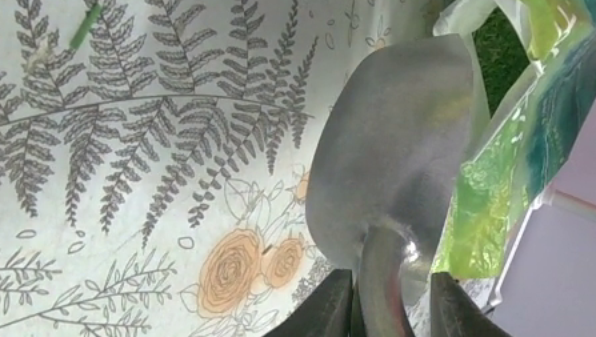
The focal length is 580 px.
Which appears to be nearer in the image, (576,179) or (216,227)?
(216,227)

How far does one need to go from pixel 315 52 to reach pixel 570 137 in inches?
10.24

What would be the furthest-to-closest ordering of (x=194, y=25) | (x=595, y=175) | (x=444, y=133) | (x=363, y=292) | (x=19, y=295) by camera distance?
(x=595, y=175) → (x=194, y=25) → (x=19, y=295) → (x=444, y=133) → (x=363, y=292)

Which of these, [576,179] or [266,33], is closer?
[266,33]

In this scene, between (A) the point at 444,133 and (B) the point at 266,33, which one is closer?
(A) the point at 444,133

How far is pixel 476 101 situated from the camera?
164 mm

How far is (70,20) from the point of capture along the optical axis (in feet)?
0.520

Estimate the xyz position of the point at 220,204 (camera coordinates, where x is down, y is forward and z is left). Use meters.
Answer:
(0.014, 0.230, 0.029)

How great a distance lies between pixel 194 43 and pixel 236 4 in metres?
0.022

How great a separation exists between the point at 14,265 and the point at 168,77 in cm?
6.9

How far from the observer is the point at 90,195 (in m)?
0.179

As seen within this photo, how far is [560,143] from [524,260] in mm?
496

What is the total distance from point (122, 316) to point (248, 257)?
0.065 meters

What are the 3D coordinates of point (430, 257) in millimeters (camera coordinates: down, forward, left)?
(24, 147, -35)

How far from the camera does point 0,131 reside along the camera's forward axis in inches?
6.00

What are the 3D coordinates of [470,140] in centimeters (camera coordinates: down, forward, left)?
(-0.8, 15.1, -4.7)

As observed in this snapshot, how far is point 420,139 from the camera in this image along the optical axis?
151 millimetres

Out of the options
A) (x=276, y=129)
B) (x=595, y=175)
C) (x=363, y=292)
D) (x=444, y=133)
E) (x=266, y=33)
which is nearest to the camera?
(x=363, y=292)

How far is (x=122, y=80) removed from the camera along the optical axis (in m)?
0.176

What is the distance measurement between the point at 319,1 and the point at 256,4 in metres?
0.039

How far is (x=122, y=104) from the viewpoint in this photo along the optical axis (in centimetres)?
17.9

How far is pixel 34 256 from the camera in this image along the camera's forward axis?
17.0 cm

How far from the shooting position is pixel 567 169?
0.821m
